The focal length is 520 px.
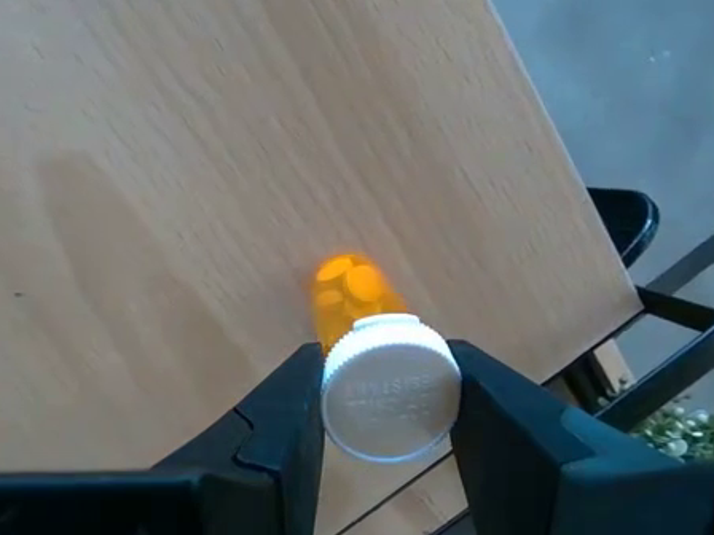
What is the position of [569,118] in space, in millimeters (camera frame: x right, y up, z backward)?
(495, 347, -1224)

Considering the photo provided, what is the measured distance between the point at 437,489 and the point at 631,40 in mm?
1257

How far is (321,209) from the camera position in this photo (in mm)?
144

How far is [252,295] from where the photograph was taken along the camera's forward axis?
5.65 inches

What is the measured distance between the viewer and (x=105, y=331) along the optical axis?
0.139 metres

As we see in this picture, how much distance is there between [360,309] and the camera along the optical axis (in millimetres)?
133

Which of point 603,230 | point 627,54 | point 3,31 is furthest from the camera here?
point 627,54

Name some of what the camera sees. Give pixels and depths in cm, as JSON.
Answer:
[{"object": "orange bottle", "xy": [351, 300], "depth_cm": 13.5}]

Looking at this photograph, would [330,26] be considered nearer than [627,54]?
Yes

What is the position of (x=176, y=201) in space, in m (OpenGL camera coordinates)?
(-0.048, 0.017, -0.134)

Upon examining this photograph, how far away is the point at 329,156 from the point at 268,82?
0.025m

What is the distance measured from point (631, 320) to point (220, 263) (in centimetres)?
13.8

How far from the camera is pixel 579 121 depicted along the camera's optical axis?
1231 millimetres

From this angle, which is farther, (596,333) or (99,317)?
(596,333)

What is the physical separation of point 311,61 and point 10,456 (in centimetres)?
13.7

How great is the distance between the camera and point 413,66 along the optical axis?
0.143 m

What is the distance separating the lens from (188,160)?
0.437 feet

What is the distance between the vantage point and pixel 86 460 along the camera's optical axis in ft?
0.476
